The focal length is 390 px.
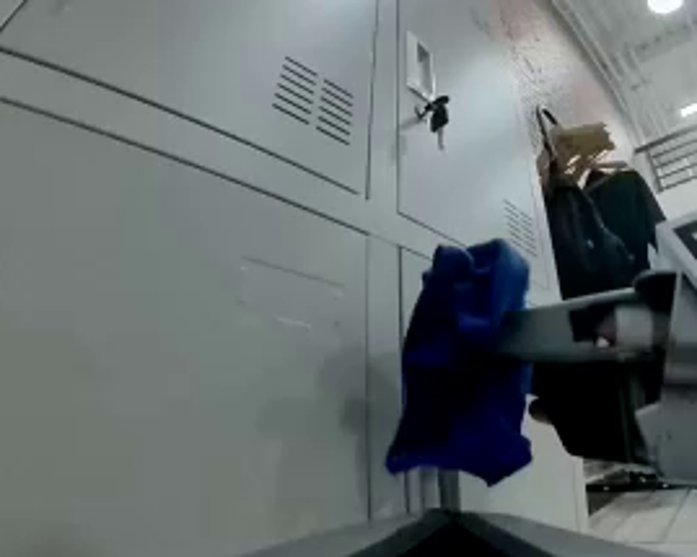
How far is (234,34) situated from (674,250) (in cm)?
32.6

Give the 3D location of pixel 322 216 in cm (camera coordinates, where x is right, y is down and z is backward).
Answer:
(-1.8, -4.2, -27.1)

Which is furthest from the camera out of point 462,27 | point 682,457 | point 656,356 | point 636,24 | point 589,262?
point 636,24

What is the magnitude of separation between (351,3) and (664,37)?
5.110 metres

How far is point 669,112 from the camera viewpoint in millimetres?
3605

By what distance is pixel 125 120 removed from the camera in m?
0.210

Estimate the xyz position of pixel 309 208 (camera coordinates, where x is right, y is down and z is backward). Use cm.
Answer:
(-2.6, -4.7, -26.7)

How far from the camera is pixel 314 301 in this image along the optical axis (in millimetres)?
245

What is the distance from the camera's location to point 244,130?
0.257 metres

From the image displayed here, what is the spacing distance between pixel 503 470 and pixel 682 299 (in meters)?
0.137

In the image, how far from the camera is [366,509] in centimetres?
21.2

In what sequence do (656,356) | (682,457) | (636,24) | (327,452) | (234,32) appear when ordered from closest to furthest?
(682,457) < (656,356) < (327,452) < (234,32) < (636,24)

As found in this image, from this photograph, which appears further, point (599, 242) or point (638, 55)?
point (638, 55)

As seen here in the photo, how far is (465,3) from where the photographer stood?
0.625m

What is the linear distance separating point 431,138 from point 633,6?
5006 millimetres

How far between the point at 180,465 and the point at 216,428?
2.4 centimetres

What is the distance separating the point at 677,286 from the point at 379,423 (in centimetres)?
19.3

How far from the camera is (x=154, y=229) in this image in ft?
0.663

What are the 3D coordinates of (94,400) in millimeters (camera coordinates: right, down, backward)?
(-113, 49, -160)

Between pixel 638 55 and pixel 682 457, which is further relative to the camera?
pixel 638 55

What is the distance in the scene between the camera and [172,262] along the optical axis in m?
0.202

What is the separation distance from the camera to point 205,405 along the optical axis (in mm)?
186

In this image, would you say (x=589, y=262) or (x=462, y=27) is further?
(x=589, y=262)
